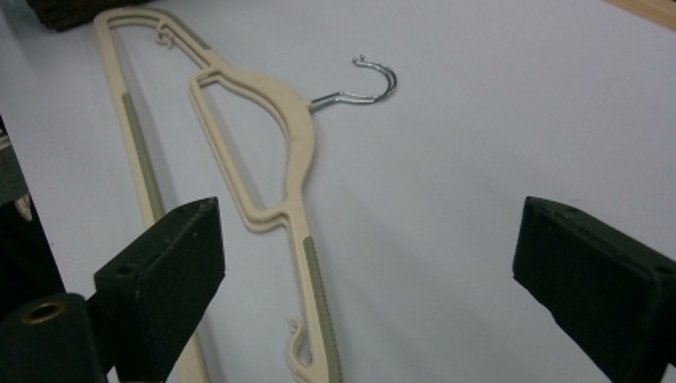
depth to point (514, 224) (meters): 0.210
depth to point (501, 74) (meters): 0.282
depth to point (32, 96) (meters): 0.283
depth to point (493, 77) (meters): 0.281
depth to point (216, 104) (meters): 0.274
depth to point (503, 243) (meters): 0.204
